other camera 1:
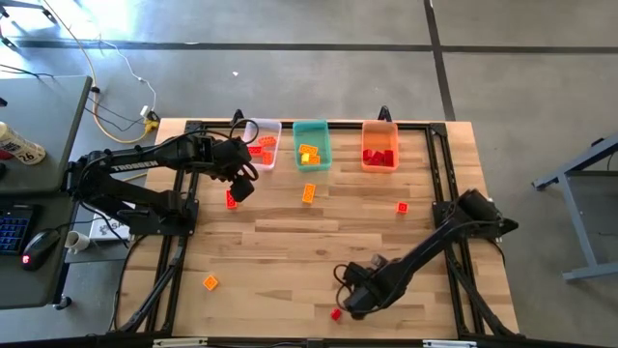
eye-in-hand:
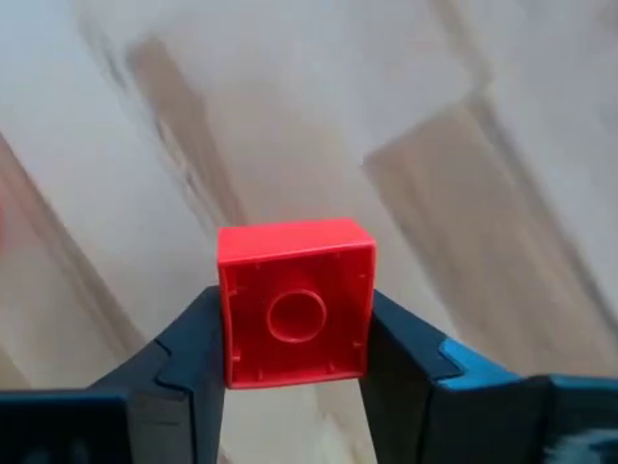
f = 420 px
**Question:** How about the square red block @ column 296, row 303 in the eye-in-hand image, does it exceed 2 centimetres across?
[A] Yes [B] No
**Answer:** A

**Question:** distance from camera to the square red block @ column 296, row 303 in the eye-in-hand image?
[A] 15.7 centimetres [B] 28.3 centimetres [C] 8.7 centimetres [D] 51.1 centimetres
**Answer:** C

